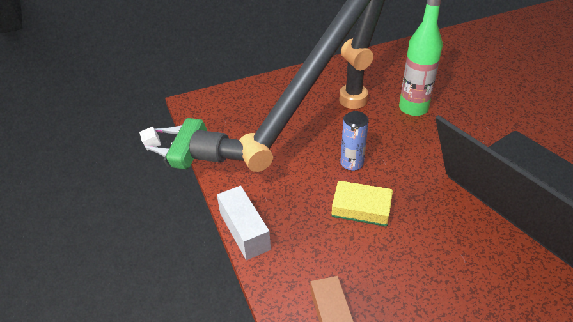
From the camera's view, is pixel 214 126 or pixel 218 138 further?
pixel 214 126

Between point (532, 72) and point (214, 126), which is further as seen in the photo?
point (532, 72)

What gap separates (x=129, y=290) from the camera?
1.919 metres

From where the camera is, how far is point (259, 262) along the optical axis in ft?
3.142

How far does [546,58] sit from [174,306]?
1.490m

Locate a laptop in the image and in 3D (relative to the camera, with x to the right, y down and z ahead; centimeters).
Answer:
(515, 184), at (39.6, 4.0, 87.0)

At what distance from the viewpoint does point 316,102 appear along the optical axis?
1.320 meters

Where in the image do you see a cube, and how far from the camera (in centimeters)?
(150, 137), 108.5 centimeters

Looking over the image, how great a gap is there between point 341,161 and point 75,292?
1316 millimetres

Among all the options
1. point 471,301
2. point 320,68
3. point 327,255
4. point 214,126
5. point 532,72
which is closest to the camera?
point 471,301

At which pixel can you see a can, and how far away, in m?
[353,140], 1.066 m

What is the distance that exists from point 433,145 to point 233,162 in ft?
1.548

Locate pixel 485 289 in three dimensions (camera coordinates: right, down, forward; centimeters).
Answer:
(35.8, 23.2, 90.4)

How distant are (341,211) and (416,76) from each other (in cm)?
40.3

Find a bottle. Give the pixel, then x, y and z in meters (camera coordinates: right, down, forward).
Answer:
(422, 63), at (0.315, -0.226, 1.166)

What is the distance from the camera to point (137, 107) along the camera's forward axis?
275.9 cm

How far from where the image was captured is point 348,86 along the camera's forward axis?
127.0cm

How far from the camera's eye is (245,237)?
929 millimetres

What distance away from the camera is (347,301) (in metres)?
0.894

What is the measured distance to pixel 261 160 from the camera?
1007 mm

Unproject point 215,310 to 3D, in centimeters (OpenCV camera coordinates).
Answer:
(-26.2, 55.1, 184.8)
